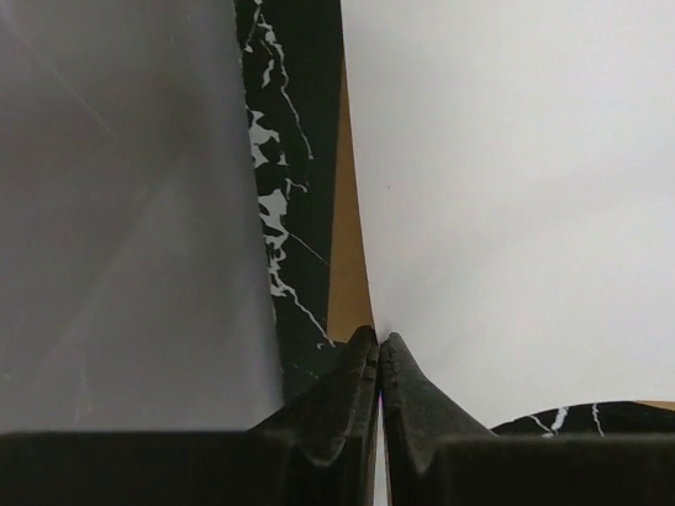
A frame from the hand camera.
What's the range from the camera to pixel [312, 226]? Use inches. 9.9
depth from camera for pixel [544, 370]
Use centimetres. 25.2
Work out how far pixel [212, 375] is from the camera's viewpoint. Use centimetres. 24.8
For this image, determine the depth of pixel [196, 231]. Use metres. 0.218
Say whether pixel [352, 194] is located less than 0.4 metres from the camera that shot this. Yes.
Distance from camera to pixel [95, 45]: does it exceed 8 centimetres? Yes.
